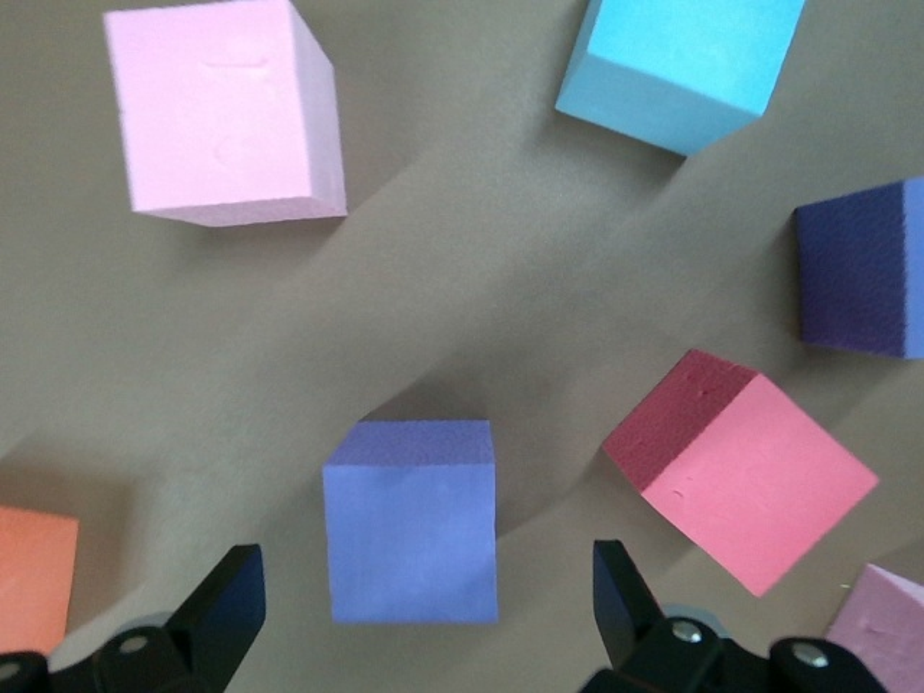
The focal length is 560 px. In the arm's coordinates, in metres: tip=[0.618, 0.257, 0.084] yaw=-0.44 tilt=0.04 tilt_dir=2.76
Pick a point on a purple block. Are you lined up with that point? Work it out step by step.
Purple block: at (409, 484)
Where the gripper would land: (436, 509)
Offset right in the image ≈ -0.010 m
Offset up in the image ≈ 0.009 m
Image right, in the arm's axes = (cos(yaw), sin(yaw)) = (cos(-0.44), sin(-0.44)) = (0.905, -0.426)
Image up, in the arm's axes = (-sin(yaw), cos(yaw)) = (0.426, 0.905)
Move = offset right · image right + offset up · image up = -0.010 · (0.905, -0.426) + 0.009 · (0.426, 0.905) = (-0.005, 0.012) m
Target = tip + move = (0.618, 0.257) + (-0.005, 0.012) = (0.613, 0.269) m
Distance to move = √((-0.005)² + 0.012²) = 0.013 m
Lined up (within 0.02 m)? 0.013 < 0.02, so yes
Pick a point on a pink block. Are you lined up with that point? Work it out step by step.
Pink block: at (225, 93)
Where the gripper would land: (436, 509)
Offset right in the image ≈ -0.065 m
Offset up in the image ≈ 0.140 m
Image right, in the arm's axes = (cos(yaw), sin(yaw)) = (cos(-0.44), sin(-0.44)) = (0.905, -0.426)
Image up, in the arm's axes = (-sin(yaw), cos(yaw)) = (0.426, 0.905)
Move = offset right · image right + offset up · image up = -0.065 · (0.905, -0.426) + 0.140 · (0.426, 0.905) = (0.001, 0.154) m
Target = tip + move = (0.618, 0.257) + (0.001, 0.154) = (0.619, 0.411) m
Distance to move = √(0.001² + 0.154²) = 0.154 m
Lined up (within 0.02 m)? 0.154 ≥ 0.02, so no
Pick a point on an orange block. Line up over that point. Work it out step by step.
Orange block: at (36, 540)
Where the gripper would land: (436, 509)
Offset right in the image ≈ -0.180 m
Offset up in the image ≈ -0.032 m
Image right, in the arm's axes = (cos(yaw), sin(yaw)) = (cos(-0.44), sin(-0.44)) = (0.905, -0.426)
Image up, in the arm's axes = (-sin(yaw), cos(yaw)) = (0.426, 0.905)
Move = offset right · image right + offset up · image up = -0.180 · (0.905, -0.426) + (-0.032) · (0.426, 0.905) = (-0.177, 0.048) m
Target = tip + move = (0.618, 0.257) + (-0.177, 0.048) = (0.441, 0.305) m
Distance to move = √((-0.177)² + 0.048²) = 0.183 m
Lined up already (within 0.02 m)? 0.183 ≥ 0.02, so no
